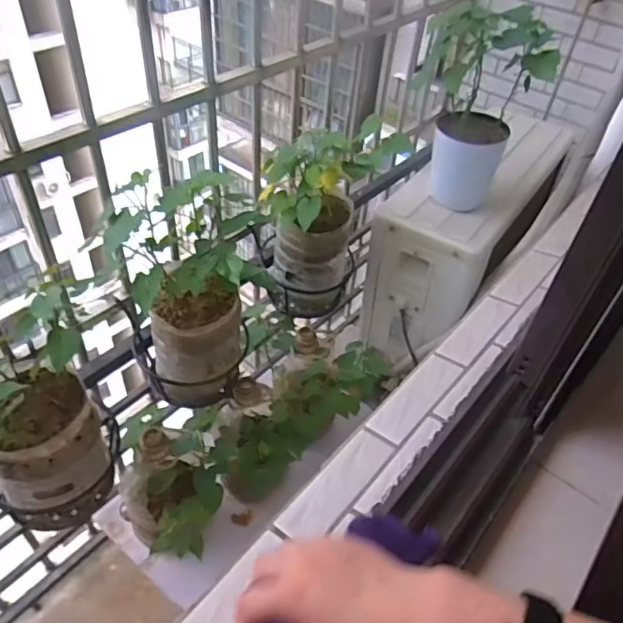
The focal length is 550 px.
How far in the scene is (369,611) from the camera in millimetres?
354

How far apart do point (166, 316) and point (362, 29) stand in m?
0.764

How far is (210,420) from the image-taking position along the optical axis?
1101mm

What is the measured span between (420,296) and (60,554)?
1.035 m

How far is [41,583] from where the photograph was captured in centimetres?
125.4

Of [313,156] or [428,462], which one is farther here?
[313,156]

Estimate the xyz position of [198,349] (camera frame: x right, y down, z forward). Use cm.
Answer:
(-19.8, 6.7, 96.3)

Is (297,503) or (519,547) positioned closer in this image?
(519,547)

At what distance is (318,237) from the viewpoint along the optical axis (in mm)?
1092

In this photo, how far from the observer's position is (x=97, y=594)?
51.20 inches

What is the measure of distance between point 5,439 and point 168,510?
358 millimetres

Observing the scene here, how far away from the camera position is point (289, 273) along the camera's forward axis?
121.0 cm

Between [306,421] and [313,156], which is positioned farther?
[306,421]

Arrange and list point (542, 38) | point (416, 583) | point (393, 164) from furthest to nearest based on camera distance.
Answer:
1. point (393, 164)
2. point (542, 38)
3. point (416, 583)

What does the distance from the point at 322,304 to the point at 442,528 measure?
81.9 cm

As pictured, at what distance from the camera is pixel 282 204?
105.3 centimetres

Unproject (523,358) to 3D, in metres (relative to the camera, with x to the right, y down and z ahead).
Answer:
(0.238, 0.053, 0.618)

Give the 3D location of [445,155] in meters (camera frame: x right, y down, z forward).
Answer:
(0.268, -0.312, 1.098)

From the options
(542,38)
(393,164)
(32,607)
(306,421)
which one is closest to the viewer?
(542,38)

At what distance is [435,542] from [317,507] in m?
0.119

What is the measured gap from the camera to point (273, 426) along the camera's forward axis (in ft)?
3.746

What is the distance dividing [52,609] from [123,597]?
16.1 centimetres

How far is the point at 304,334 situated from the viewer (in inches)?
47.76
